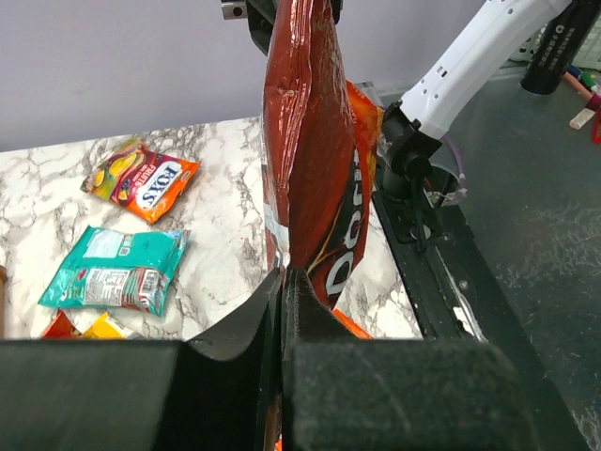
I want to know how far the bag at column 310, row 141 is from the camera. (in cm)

11.7

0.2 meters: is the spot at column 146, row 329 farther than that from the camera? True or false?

true

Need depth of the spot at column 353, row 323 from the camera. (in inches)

18.5

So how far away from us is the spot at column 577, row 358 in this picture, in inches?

17.3

